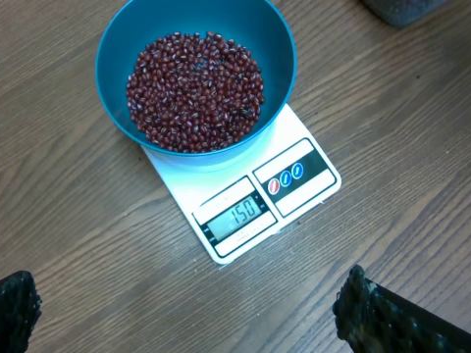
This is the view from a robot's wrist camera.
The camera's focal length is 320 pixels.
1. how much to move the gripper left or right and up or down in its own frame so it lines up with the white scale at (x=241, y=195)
right: 1.9 inches, down: 3.3 inches
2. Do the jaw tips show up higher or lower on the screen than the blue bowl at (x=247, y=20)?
lower
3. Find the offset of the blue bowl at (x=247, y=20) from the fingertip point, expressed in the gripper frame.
right: 2.0 inches, up: 2.9 inches, forward: 10.3 inches
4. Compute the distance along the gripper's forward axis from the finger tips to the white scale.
about 8.2 inches
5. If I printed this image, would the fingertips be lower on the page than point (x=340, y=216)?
yes
